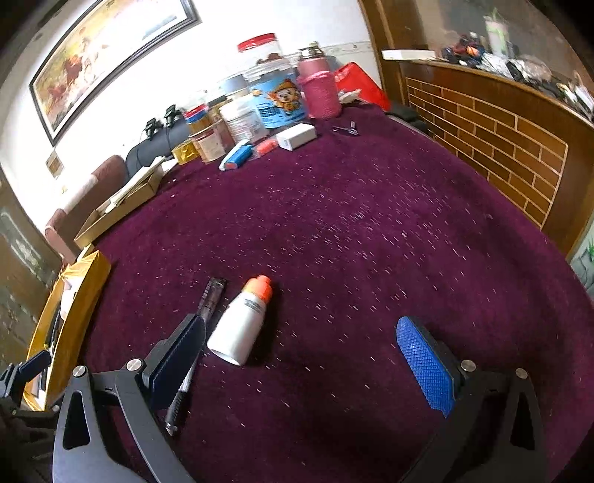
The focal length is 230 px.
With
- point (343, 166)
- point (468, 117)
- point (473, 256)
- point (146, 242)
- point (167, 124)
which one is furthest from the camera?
point (167, 124)

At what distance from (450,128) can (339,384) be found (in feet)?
3.527

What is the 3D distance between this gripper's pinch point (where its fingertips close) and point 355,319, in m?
0.042

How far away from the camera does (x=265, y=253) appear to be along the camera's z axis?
0.214 meters

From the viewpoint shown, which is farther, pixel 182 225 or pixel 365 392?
pixel 182 225

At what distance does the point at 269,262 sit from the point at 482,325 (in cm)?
18.2

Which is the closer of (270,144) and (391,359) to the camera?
(391,359)

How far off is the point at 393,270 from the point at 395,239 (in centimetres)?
3.2

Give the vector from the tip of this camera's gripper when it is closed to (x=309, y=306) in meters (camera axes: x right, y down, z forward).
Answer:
(0.007, 0.004, 0.035)

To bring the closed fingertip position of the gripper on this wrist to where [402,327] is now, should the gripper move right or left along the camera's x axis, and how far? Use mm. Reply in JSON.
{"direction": "right", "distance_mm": 52}

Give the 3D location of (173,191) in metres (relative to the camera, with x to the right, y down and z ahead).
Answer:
(-0.269, -0.129, 0.427)

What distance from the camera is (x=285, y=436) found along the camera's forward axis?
0.104m

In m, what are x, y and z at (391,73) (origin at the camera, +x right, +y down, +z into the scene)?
(0.587, -1.122, 1.026)

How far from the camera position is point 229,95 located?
1.520 feet

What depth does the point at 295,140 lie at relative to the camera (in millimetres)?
356

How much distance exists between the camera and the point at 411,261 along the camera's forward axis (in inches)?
6.39

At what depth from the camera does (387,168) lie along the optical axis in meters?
0.251

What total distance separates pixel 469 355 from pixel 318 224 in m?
0.173

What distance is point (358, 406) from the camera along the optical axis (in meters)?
0.106

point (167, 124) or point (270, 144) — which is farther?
point (167, 124)

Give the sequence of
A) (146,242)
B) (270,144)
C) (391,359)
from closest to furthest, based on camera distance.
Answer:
(391,359)
(146,242)
(270,144)

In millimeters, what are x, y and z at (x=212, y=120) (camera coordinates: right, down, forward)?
(-182, -277, 401)

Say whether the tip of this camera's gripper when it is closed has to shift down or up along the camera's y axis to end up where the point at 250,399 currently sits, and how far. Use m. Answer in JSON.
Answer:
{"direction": "down", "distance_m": 0.061}

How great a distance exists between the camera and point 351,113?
0.385 m

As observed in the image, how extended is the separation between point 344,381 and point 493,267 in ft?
0.463

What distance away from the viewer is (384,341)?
129 mm

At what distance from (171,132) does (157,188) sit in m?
1.151
